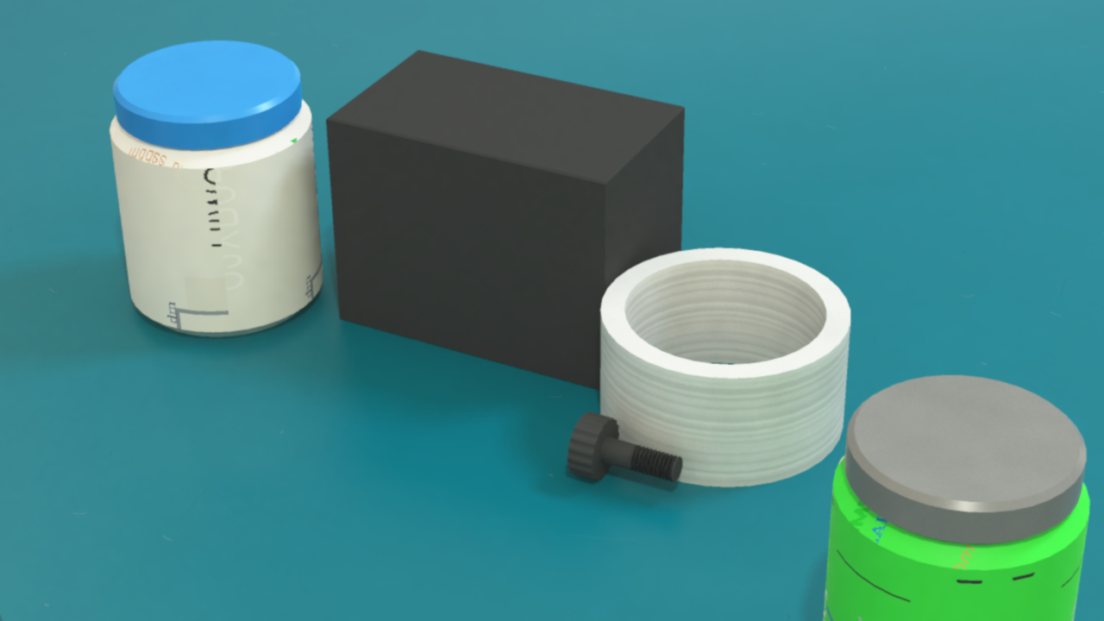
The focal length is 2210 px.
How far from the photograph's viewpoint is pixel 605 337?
32.47 inches

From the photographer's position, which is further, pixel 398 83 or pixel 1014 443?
pixel 398 83

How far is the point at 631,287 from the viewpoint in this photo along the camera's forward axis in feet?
2.779

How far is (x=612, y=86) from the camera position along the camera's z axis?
1.108 meters

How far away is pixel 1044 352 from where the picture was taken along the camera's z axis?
894 mm

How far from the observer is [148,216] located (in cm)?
88.2

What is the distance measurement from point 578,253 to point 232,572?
18.0 centimetres

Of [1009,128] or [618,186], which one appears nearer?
[618,186]

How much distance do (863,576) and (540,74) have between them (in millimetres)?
523

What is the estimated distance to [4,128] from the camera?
107.4 cm

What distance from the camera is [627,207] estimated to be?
848 millimetres

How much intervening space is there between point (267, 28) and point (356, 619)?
0.498 meters

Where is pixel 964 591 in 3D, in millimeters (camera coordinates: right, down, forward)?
(117, 80, 630)

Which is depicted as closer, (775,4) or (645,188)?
(645,188)

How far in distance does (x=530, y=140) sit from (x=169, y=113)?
0.141 metres

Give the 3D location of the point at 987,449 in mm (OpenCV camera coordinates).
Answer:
(126, 40, 641)

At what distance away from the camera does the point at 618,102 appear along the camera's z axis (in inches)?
34.67

